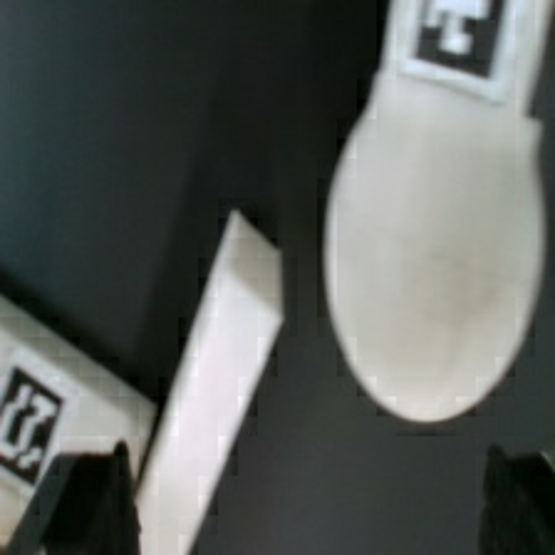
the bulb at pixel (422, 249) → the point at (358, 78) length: 57 mm
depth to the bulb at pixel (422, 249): 95 mm
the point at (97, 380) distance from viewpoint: 161 mm
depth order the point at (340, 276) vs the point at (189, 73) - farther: the point at (189, 73)
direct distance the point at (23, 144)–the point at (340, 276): 116 mm
